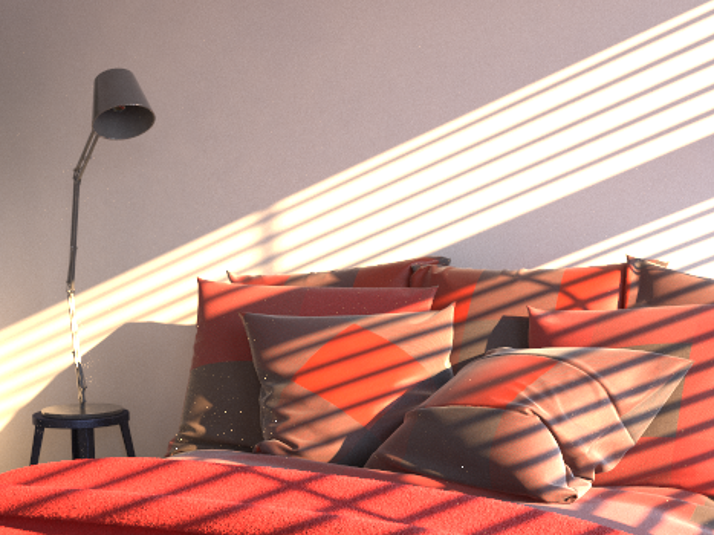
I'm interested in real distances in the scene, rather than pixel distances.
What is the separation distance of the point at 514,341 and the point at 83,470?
4.42 ft

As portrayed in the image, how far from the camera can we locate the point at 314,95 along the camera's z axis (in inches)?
178

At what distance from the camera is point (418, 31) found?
14.3 ft

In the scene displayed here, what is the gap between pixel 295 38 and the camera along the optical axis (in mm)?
4555

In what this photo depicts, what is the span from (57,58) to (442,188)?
160cm

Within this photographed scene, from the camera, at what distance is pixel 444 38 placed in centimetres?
432

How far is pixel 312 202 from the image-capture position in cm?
455

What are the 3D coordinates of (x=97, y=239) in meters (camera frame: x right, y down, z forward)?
(-0.95, -0.10, 4.96)

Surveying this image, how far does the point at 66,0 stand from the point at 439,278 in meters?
1.86

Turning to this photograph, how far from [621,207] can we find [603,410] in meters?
1.05

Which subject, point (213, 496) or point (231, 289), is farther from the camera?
point (231, 289)

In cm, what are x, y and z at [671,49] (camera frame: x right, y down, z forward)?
(91, -63, 400)

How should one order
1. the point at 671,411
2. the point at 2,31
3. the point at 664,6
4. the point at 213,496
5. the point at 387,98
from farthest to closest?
the point at 2,31 > the point at 387,98 > the point at 664,6 > the point at 671,411 > the point at 213,496

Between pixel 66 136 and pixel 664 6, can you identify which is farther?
pixel 66 136

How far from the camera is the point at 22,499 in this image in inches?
102

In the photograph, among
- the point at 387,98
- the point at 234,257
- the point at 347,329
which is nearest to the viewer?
the point at 347,329

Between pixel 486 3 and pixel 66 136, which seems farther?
pixel 66 136

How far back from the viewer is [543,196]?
13.8 ft

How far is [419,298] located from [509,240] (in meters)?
0.44

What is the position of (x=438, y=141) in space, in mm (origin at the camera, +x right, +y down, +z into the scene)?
(257, -398, 4345)

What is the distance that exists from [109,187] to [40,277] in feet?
1.54

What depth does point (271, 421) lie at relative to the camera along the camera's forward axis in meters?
3.62

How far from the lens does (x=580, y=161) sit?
414 cm
